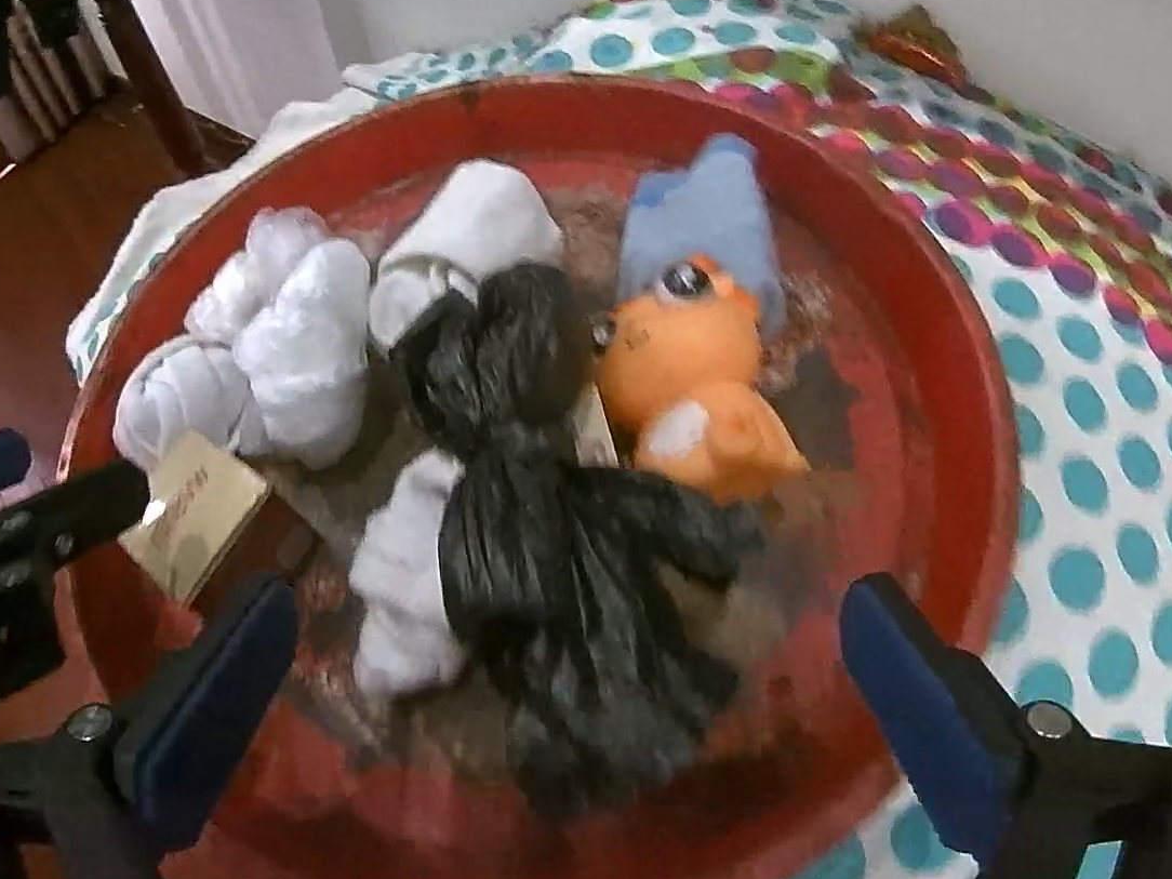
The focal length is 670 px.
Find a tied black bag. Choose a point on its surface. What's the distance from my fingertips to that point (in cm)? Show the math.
Where the fingertips would meet: at (574, 573), depth ~ 12.9 cm
Tied black bag: at (556, 550), depth ~ 13.9 cm
Ahead = object depth - fingertip depth = 13.9 - 12.9 = 1.0 cm
Right of the fingertips ~ -0.4 cm
Down from the fingertips ~ -0.2 cm
Distance = sqrt(ahead**2 + right**2 + down**2) = sqrt(1.0**2 + (-0.4)**2 + (-0.2)**2) = 1.1 cm
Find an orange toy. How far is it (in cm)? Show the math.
Location: (681, 350)
Opposite edges: (607, 414), (761, 367)
Size in the image = sqrt((761 - 607)**2 + (414 - 367)**2) = 161 px
Real size ~ 4.6 cm
Depth = focal length * real size / size in the image = 670 * 4.6 / 161 = 19.1 cm
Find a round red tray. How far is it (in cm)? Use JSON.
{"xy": [405, 848], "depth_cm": 14.8}
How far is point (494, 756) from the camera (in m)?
0.165
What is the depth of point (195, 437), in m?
0.181
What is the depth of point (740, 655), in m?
0.175
